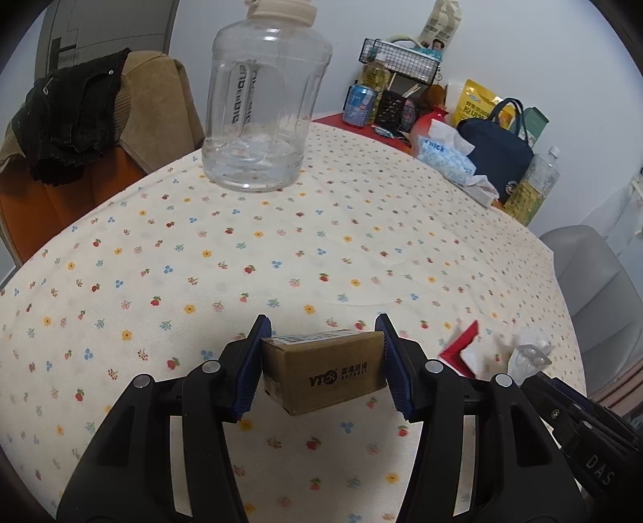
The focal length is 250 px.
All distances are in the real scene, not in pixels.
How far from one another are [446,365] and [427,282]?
0.156 metres

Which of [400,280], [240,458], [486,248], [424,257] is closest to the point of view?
[240,458]

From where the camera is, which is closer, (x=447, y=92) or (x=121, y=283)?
(x=121, y=283)

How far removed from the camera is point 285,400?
0.246 feet

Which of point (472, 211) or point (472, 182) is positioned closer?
point (472, 211)

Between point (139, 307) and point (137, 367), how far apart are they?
0.042 m

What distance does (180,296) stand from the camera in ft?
0.476

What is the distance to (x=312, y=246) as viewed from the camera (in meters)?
0.212

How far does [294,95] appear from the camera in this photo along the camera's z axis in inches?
7.81

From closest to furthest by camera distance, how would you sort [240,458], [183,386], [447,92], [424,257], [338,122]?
[183,386] → [240,458] → [424,257] → [338,122] → [447,92]

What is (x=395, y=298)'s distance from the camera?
0.635 ft

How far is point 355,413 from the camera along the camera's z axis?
122mm

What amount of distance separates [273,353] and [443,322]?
0.162 metres

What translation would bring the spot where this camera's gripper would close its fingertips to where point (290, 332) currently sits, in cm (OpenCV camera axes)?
(-1.9, 1.3, 2.0)

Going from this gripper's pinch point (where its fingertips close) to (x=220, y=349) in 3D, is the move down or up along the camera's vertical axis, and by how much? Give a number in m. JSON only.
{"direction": "down", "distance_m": 0.019}

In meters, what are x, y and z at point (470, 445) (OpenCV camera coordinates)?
(0.106, 0.133, 0.112)

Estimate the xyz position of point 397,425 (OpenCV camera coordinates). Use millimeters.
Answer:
(46, 102, 120)

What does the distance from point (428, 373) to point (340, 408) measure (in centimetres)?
7.5

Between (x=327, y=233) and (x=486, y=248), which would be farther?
(x=486, y=248)

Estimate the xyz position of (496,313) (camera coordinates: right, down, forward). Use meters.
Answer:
(0.190, 0.060, 0.213)

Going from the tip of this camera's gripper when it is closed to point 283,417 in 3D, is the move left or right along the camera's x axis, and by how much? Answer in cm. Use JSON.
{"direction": "left", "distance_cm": 2.0}

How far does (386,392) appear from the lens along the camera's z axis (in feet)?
0.444

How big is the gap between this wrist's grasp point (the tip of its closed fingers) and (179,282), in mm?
102

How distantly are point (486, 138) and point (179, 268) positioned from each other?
684mm

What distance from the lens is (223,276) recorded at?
16.6cm

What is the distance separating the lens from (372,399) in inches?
5.15

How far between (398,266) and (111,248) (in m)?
0.255
